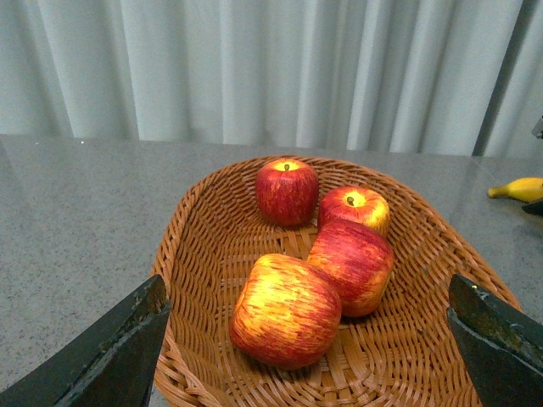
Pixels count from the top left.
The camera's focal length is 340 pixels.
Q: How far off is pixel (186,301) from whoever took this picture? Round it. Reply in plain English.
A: I'd say 24 centimeters.
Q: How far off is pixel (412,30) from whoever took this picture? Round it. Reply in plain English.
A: I'd say 57 centimeters.
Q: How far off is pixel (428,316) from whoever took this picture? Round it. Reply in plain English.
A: I'd say 26 centimeters.
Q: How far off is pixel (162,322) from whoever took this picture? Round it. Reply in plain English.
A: I'd say 9 centimeters.
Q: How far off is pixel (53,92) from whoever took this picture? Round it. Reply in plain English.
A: I'd say 66 centimeters.
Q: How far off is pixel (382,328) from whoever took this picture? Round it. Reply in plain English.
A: I'd say 26 centimeters.
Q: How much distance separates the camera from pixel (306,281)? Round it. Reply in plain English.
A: Maybe 20 centimeters.
